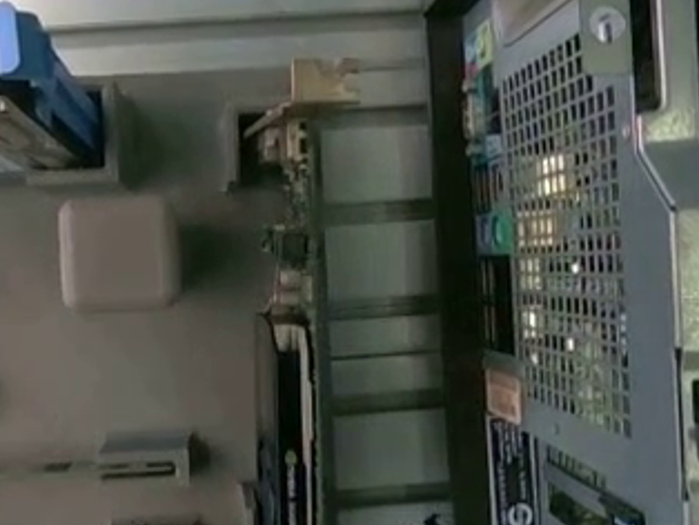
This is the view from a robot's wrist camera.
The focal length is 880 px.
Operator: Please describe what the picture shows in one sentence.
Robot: The picture shows a grey work surface with a pale rounded block, a blue object in a holder and an upright electronic component, beside a metal computer-like enclosure with a perforated panel on the right.
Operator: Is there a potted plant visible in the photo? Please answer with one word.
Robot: No
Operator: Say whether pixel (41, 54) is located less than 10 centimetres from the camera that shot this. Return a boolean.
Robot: False
